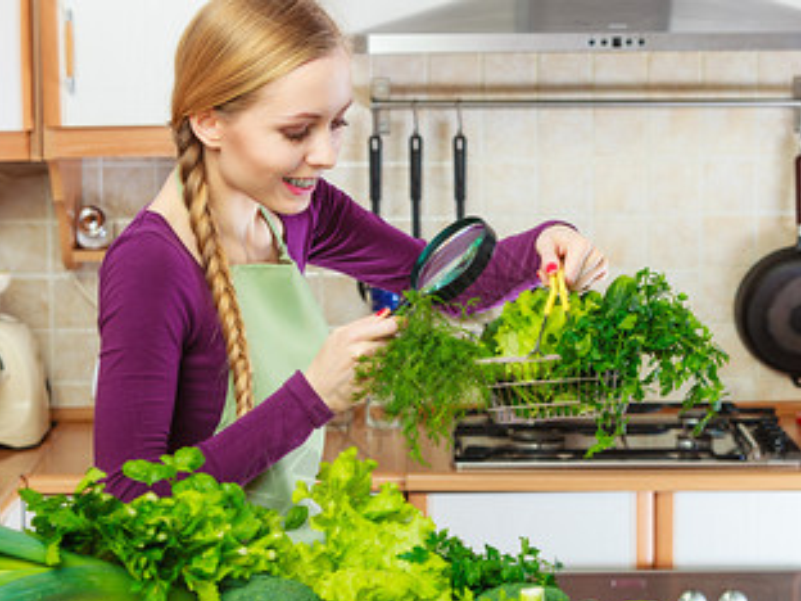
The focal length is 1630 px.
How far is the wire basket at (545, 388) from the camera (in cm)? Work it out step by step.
Endpoints: (486, 405), (630, 401)
True size ~ 15.2 cm
Apparent size = sqrt((630 - 486)**2 + (405 - 401)**2) = 144 px
Distance = focal length * true size / apparent size = 1630 * 15.2 / 144 = 172.1 cm
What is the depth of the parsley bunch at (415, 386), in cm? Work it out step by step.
Endpoints: (389, 317), (480, 405)
True size ~ 13.2 cm
Apparent size = sqrt((480 - 389)**2 + (405 - 317)**2) = 127 px
Distance = focal length * true size / apparent size = 1630 * 13.2 / 127 = 169.4 cm
